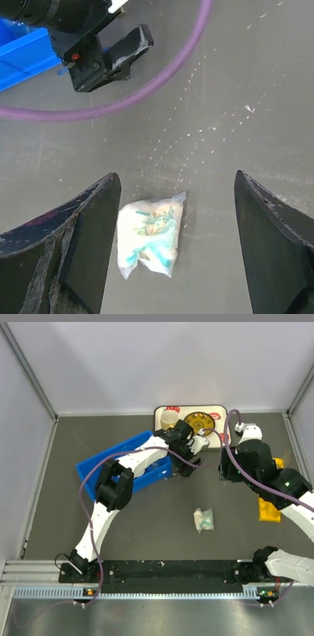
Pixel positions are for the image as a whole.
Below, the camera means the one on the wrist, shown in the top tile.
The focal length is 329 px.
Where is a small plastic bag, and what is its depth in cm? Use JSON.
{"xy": [152, 237], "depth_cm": 37.0}
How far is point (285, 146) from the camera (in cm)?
40.1
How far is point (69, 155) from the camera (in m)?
0.426
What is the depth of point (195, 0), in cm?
43.0
